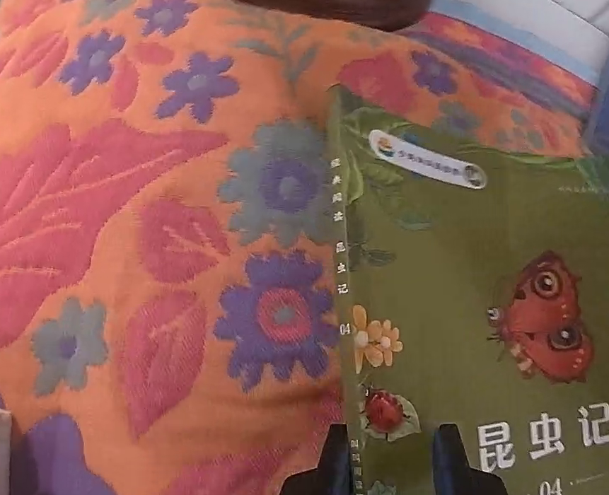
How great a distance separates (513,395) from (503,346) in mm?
18

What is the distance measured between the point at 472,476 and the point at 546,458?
0.068 m

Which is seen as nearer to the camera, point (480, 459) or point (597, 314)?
point (480, 459)

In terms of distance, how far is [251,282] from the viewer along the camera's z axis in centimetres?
13.5

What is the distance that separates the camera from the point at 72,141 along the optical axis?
0.457 ft

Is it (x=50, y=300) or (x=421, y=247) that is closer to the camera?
(x=50, y=300)

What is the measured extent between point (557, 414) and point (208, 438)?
0.122 metres

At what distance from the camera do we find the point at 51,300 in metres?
0.122

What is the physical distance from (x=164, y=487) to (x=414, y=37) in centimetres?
22.6

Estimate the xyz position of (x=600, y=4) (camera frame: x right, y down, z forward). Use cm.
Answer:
(23.7, -23.2, 27.4)

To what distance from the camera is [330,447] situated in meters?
0.100

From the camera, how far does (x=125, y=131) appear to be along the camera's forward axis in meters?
0.144

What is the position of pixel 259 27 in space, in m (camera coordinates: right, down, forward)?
(-0.022, -0.092, 0.166)

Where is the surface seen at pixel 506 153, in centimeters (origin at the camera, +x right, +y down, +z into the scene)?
(8.4, -4.4, 17.0)

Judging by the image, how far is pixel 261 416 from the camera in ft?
0.395

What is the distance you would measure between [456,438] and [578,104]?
23.0 cm

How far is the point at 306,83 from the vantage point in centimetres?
16.3

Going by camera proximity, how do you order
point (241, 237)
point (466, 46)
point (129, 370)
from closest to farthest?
1. point (129, 370)
2. point (241, 237)
3. point (466, 46)

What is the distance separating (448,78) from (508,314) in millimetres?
113

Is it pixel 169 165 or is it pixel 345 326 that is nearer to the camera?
pixel 345 326

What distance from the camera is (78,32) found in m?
0.152

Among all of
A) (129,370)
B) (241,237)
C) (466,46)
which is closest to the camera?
(129,370)

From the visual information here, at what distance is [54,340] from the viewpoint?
11.8cm
